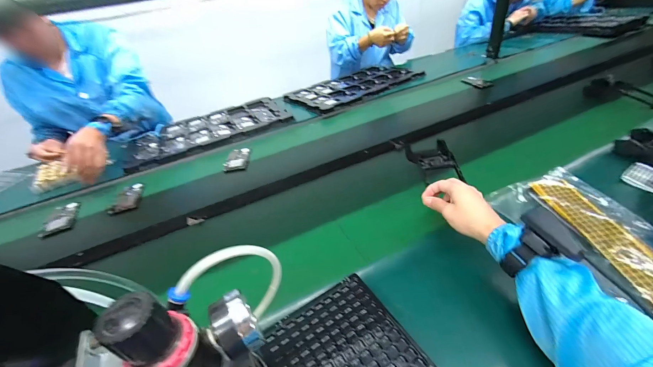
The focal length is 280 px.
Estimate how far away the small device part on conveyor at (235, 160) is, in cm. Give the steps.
Edges: (223, 164), (248, 164)
True size ≈ 7.7 cm
Size in the image = 248 − 223 = 25 px
Distance = focal length × true size / size in the image = 280 × 7.7 / 25 = 86.2 cm
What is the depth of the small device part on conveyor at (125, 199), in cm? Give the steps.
Edges: (140, 183), (116, 214)
True size ≈ 10.7 cm
Size in the image = √((140 − 116)² + (214 − 183)²) = 39 px
Distance = focal length × true size / size in the image = 280 × 10.7 / 39 = 76.8 cm
